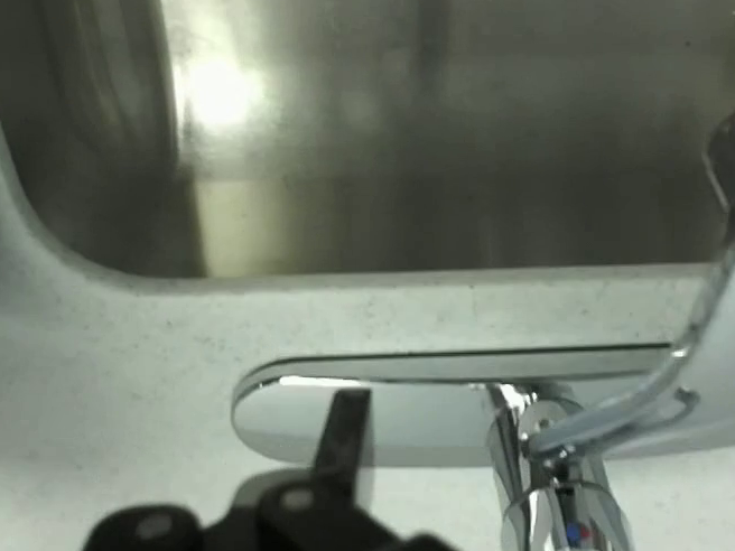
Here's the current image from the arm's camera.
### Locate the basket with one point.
No basket in view, so I can't say.

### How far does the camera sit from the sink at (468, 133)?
16.7 inches

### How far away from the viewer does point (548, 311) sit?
12.7 inches

